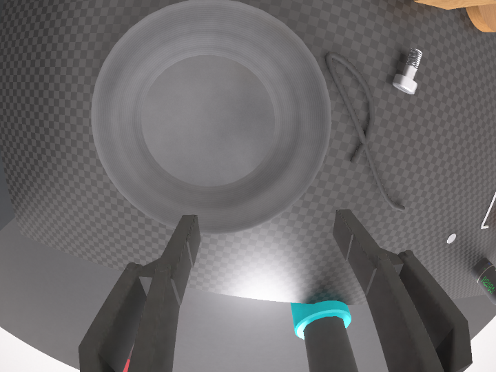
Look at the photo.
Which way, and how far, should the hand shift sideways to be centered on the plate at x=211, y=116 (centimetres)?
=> 4 to the left
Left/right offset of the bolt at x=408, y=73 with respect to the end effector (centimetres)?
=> 13 to the right
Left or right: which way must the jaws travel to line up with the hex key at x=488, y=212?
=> right
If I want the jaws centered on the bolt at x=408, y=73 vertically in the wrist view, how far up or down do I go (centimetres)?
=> 10 up
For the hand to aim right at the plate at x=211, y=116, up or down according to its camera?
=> up
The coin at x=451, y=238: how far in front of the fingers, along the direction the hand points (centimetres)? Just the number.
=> 9
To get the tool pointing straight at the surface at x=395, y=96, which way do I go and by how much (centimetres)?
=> 13 to the right; 8 up
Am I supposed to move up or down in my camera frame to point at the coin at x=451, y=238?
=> down
